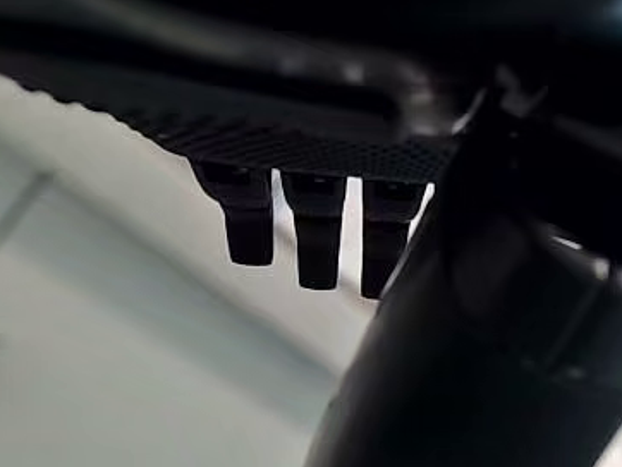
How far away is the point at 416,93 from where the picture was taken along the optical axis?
2.04 inches

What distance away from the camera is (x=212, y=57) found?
0.172 feet

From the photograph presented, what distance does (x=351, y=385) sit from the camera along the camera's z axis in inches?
2.73

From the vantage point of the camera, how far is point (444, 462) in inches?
2.19

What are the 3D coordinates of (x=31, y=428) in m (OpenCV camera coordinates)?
(-0.165, 0.119, 0.339)

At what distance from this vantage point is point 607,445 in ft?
0.181

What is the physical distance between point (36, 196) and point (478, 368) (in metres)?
0.298

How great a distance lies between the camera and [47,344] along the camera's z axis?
0.335 metres

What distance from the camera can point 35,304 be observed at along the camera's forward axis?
33.3 cm

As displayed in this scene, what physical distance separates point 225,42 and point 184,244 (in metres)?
0.262

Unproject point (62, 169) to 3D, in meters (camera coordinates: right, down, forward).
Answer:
(-0.123, -0.031, 0.298)

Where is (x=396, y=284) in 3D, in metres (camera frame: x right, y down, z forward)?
(0.010, 0.006, 0.062)

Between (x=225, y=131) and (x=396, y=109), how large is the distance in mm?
24

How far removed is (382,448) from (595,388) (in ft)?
0.085

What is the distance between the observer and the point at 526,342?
4.8 cm

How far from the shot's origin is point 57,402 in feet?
1.107
